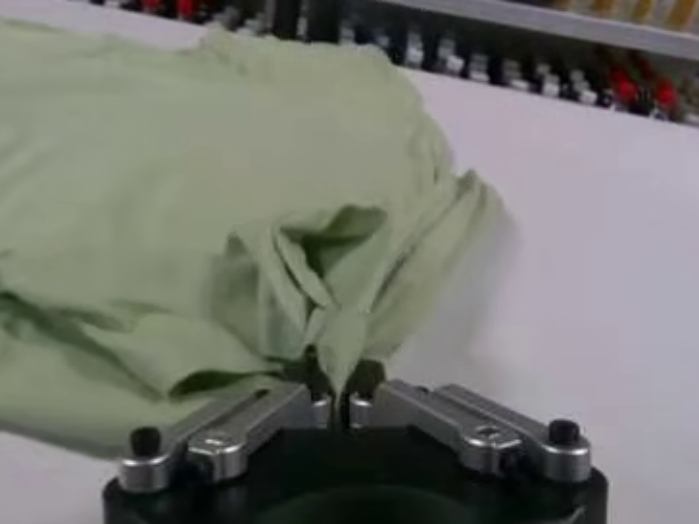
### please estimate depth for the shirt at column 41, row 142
About 34.7 centimeters

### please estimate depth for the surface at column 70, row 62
About 43.5 centimeters

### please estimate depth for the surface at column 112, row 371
About 25.4 centimeters

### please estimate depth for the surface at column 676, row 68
About 140.1 centimeters

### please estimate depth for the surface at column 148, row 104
About 40.8 centimeters

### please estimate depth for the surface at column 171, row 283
About 27.6 centimeters

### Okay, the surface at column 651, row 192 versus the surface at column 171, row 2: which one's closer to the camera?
The surface at column 651, row 192

